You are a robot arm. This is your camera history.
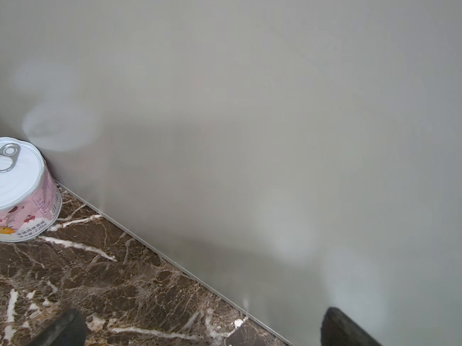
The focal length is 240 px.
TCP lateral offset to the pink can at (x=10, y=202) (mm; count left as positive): 158
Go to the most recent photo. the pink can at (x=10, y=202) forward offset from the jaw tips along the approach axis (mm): 115
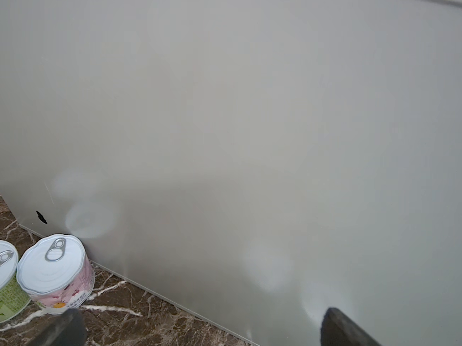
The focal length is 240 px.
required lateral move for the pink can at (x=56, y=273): left
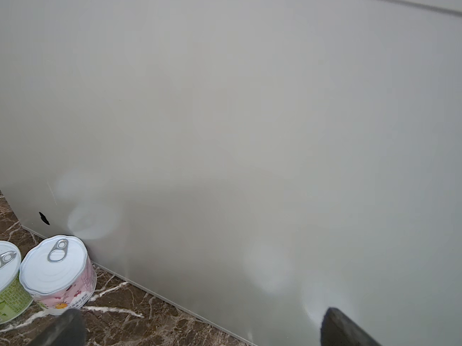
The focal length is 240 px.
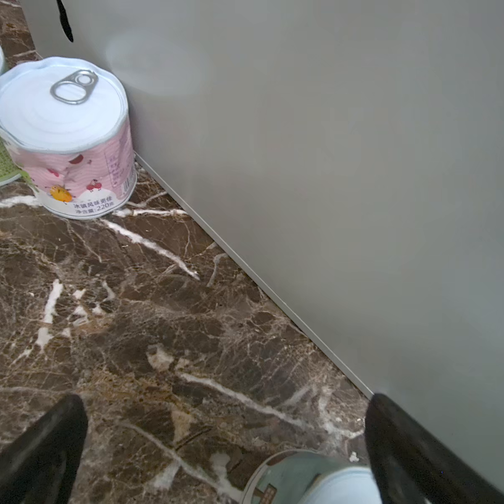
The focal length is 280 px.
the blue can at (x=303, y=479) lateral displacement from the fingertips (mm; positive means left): -35
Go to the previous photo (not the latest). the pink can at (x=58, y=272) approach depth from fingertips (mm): 156
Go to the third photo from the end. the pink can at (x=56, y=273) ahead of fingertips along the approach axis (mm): 154
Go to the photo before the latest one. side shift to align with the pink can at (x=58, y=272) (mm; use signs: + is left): 169
